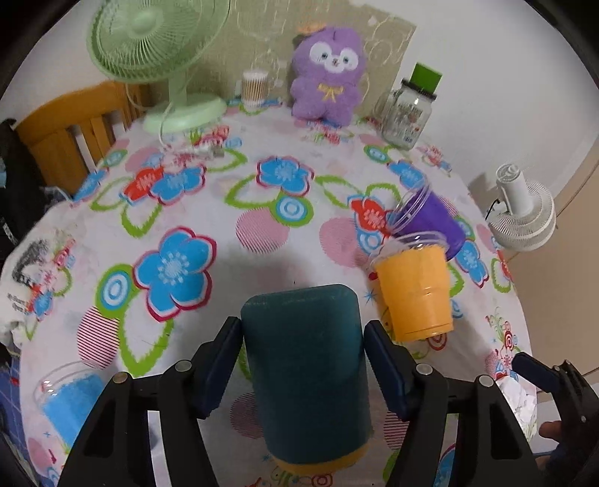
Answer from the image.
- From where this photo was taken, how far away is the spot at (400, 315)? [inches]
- Approx. 6.7 inches
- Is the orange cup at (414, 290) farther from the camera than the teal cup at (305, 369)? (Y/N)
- Y
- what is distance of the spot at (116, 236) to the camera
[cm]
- Approx. 19.2 centimeters
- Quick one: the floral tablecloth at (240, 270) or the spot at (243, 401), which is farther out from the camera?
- The floral tablecloth at (240, 270)
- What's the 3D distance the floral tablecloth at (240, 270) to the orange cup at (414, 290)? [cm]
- Approx. 14.7 centimeters
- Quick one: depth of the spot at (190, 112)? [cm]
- Approx. 31.1 centimeters
